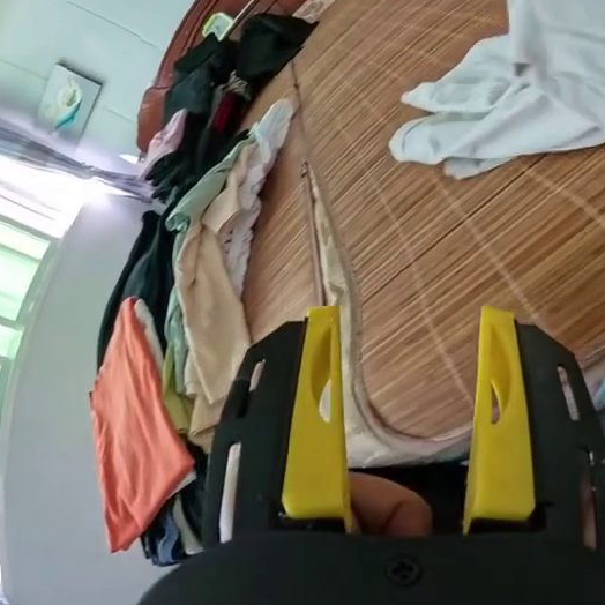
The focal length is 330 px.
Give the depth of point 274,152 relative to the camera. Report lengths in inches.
29.4 in
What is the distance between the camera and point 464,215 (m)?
0.258 m
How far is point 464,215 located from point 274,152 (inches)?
23.6 in
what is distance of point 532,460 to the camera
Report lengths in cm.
5.5 cm
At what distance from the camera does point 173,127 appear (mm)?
1326 mm
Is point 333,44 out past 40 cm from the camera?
Yes
